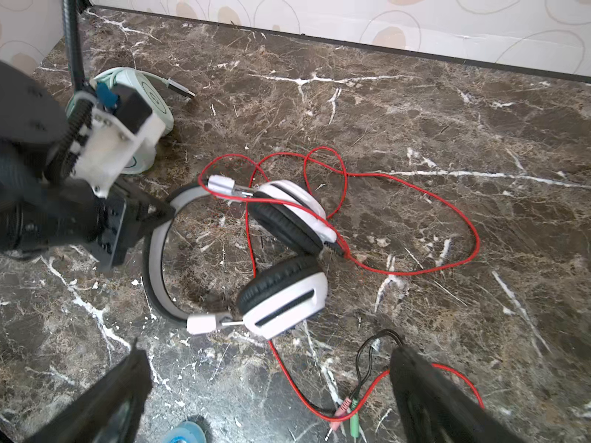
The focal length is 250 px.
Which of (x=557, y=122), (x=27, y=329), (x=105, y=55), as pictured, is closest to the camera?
(x=27, y=329)

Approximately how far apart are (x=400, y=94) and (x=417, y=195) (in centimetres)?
16.6

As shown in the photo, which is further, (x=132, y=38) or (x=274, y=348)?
(x=132, y=38)

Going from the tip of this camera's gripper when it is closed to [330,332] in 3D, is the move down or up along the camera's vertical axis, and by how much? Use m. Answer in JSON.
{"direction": "down", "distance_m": 0.074}

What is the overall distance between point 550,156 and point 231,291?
45.0 centimetres

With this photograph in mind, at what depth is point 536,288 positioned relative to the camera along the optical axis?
1.013ft

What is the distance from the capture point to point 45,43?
556 millimetres

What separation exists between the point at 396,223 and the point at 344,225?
0.067m

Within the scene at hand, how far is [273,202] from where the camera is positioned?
0.244 meters

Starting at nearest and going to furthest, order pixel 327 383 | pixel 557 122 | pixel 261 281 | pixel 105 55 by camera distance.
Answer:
pixel 261 281 < pixel 327 383 < pixel 557 122 < pixel 105 55

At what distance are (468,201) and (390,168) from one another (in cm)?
10.3

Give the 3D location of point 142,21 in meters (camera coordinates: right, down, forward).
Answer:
(-0.347, -0.426, 0.527)

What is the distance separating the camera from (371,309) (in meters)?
0.309

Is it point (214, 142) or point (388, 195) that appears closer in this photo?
point (388, 195)

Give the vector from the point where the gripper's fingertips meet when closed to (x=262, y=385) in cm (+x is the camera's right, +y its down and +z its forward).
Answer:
(-2.8, 12.9, 19.4)

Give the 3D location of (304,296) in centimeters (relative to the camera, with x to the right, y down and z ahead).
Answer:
(0.7, 6.0, 21.7)

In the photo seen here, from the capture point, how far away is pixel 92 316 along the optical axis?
1.058 feet

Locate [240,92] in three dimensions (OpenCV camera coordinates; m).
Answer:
(-0.100, -0.217, 0.436)

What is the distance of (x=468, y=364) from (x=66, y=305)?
516 mm

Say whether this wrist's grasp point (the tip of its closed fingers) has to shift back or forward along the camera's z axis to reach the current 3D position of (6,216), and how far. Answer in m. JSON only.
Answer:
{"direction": "forward", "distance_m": 0.045}

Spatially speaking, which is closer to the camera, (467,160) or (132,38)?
(467,160)

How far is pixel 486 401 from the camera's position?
27.6cm

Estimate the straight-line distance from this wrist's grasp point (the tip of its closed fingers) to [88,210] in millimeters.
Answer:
206

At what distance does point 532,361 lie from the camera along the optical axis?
0.940ft

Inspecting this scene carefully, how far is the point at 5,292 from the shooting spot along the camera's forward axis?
34.0 cm

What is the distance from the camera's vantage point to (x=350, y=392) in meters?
0.283

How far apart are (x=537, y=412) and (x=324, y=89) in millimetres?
454
